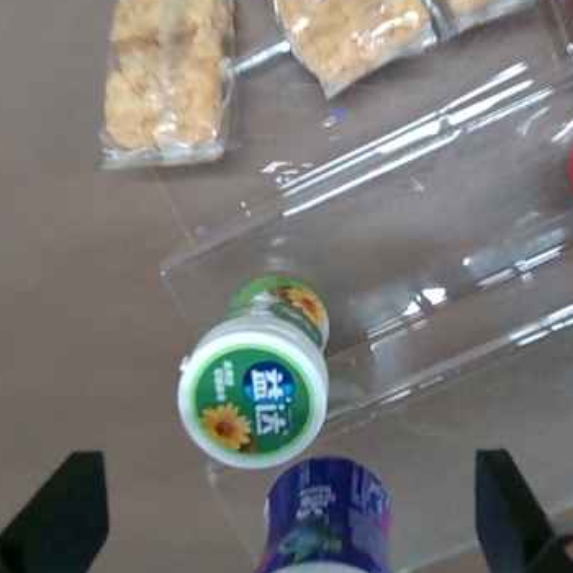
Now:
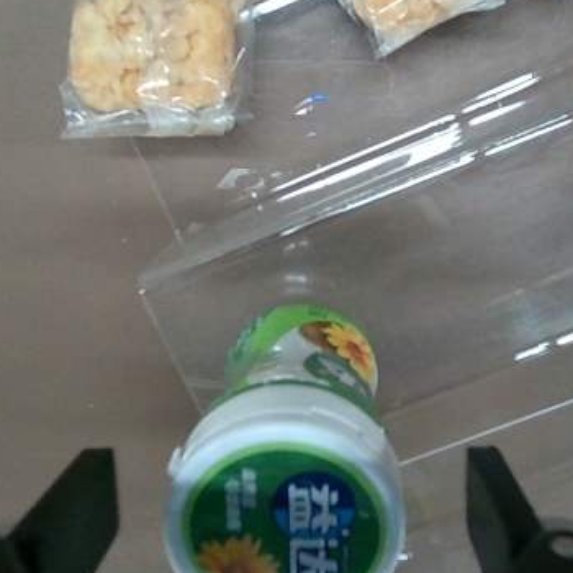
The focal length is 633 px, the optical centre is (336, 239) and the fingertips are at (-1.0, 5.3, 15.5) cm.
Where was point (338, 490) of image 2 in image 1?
[282, 372]
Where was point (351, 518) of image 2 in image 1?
[291, 390]
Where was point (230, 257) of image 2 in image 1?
[224, 245]
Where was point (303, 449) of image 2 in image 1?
[259, 347]
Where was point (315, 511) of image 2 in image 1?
[269, 386]
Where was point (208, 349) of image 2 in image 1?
[211, 311]
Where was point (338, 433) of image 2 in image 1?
[281, 339]
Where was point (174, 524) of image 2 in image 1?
[185, 398]
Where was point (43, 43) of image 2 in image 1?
[85, 101]
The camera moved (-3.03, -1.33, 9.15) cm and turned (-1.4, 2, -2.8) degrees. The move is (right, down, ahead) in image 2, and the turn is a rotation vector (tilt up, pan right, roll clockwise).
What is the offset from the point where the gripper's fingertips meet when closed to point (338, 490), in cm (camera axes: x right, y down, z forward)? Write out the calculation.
In image 1: (282, 372)
Lens distortion: small
Without the rotation = (282, 372) rotated by (1.4, -2, 2.8) degrees = (254, 353)
Disparity in y = 353 - 490 = -137 px
Pixels from centre = 353 - 239 = 114 px
Depth = (focal length * move down - pixels from centre * move ahead) / disparity = (633 * (-1.33) - 114 * 9.15) / (-137) = (-841.89 - 1043.1) / (-137) = -1884.99 / (-137) = 13.8 cm
Right of the camera = (x - centre x) * depth / focal length = (338 - 336) * 13.8 / 633 = 0.0 cm
Down from the camera = (y - centre y) * depth / focal length = (490 - 239) * 13.8 / 633 = 5.5 cm
From the fingertips = (right, down, depth) - fingertips = (0.0, 5.5, 13.8) - (-1.0, 5.3, 15.5) = (1.0, 0.2, -1.7) cm
Between the fingers? yes
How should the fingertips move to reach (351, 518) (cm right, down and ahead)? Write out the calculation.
In image 1: (291, 390)
Lens distortion: small
Without the rotation = (291, 390) rotated by (1.4, -2, 2.8) degrees = (262, 371)
Disparity in y = 371 - 518 = -147 px
Pixels from centre = 371 - 239 = 132 px
Depth = (focal length * move down - pixels from centre * move ahead) / disparity = (633 * (-1.33) - 132 * 9.15) / (-147) = (-841.89 - 1207.8) / (-147) = -2049.69 / (-147) = 13.9 cm
Right of the camera = (x - centre x) * depth / focal length = (351 - 336) * 13.9 / 633 = 0.3 cm
Down from the camera = (y - centre y) * depth / focal length = (518 - 239) * 13.9 / 633 = 6.1 cm
From the fingertips = (right, down, depth) - fingertips = (0.3, 6.1, 13.9) - (-1.0, 5.3, 15.5) = (1.3, 0.8, -1.6) cm
Between the fingers? yes
